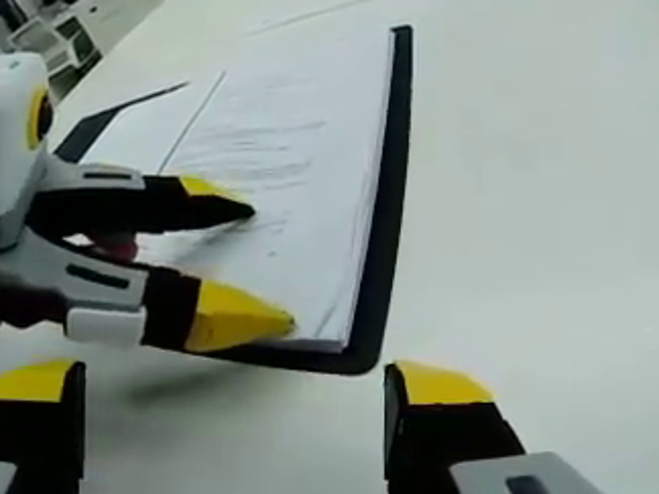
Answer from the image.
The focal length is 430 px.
**Can you tell how far the folder at pixel 385,196 is from the camera? (in centimeters)**
24.5 cm.

**is pixel 182,110 more distant from the lens than pixel 49,244
Reply YES or NO.**
YES.

**Between pixel 350,240 and pixel 35,25, what's closest to the camera?**
Pixel 350,240.

**Report the depth value at pixel 243,190. (in centimeters)**
27.8 cm.

**Depth-wise, pixel 308,92 or pixel 466,247: which comes first?**
Pixel 466,247.

**Quick check: how far is pixel 182,110 from the folder at pixel 385,196? (in centimeters)**
26.5 cm.

